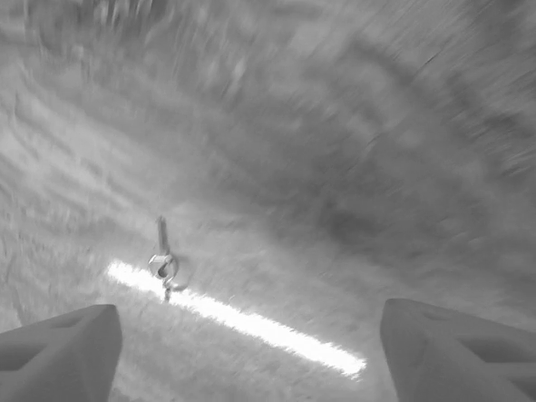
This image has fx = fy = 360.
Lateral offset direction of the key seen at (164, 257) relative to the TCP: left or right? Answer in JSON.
{"answer": "left"}
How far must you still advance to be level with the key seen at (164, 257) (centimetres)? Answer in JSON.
{"answer_cm": 7.1}
